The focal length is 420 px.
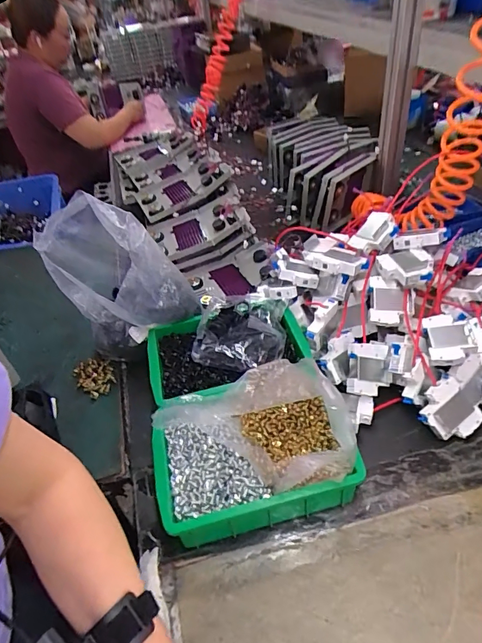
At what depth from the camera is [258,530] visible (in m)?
0.526

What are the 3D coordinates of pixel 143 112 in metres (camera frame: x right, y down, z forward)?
(-0.442, -0.947, 1.896)

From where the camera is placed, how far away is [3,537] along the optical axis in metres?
0.515

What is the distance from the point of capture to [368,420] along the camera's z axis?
0.616 meters

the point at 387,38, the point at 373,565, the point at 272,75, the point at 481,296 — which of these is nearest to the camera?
the point at 373,565

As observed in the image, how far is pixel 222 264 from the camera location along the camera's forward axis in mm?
935

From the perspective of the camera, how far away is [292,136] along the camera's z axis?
3.684 feet

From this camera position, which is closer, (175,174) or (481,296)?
(481,296)

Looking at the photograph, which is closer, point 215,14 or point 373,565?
point 373,565

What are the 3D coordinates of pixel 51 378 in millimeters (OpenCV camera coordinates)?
(-340, 103, 752)

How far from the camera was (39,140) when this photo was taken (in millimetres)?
1909

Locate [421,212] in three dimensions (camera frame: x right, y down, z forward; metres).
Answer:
(0.372, -0.224, 0.863)

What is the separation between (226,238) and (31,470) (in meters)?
0.648

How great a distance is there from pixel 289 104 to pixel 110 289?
1.318 metres

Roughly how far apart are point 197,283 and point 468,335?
0.527 meters

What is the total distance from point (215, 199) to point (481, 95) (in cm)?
57.3

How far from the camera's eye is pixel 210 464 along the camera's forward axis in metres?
0.532

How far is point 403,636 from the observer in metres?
0.439

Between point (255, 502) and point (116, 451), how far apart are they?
0.827 feet

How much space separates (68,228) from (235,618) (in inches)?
23.22

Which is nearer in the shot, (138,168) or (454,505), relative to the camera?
(454,505)

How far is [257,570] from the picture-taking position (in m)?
0.500

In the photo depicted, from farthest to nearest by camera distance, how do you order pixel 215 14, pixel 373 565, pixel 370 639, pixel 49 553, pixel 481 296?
pixel 215 14, pixel 481 296, pixel 373 565, pixel 370 639, pixel 49 553
